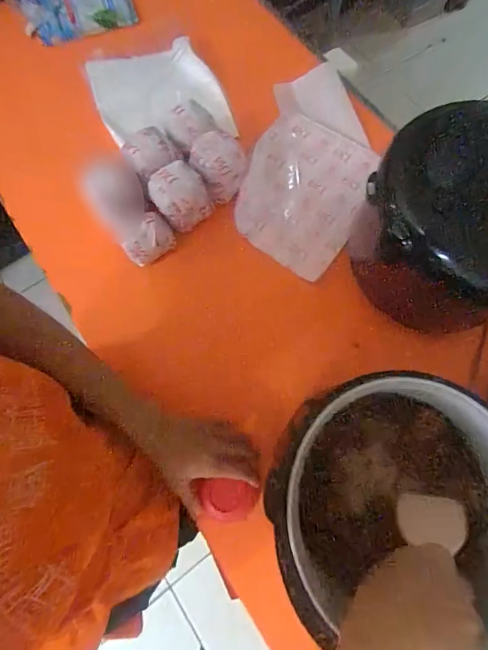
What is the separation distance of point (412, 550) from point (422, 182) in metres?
0.400

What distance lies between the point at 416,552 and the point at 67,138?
1011 mm

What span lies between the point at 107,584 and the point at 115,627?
9.0 cm

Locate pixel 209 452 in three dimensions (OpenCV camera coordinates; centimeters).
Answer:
(-4.0, 15.8, 50.2)

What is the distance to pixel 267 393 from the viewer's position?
0.659m

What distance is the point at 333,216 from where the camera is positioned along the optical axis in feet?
2.115

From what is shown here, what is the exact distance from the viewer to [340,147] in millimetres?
668

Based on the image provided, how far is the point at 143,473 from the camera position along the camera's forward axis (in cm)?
47.3

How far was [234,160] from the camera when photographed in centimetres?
57.0

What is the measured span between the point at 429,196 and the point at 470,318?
194mm

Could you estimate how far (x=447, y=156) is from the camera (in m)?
0.417

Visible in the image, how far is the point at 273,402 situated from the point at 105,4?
2.751ft

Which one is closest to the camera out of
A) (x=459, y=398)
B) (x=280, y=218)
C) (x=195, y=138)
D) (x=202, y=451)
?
(x=459, y=398)

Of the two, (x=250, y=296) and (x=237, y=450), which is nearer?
(x=237, y=450)

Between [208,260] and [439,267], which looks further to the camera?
[208,260]

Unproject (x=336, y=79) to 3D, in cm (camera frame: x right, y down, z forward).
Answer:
(17.5, -46.3, 64.5)

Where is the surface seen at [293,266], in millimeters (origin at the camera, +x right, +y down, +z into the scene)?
(88, -105, 632)

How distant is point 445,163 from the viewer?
0.425 meters

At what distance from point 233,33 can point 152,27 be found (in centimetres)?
21.7

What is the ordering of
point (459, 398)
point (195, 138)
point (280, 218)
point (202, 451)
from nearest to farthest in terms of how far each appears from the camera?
point (459, 398) → point (202, 451) → point (195, 138) → point (280, 218)

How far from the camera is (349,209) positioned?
2.091ft

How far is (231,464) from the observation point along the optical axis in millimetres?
503

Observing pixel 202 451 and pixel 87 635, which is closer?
pixel 87 635
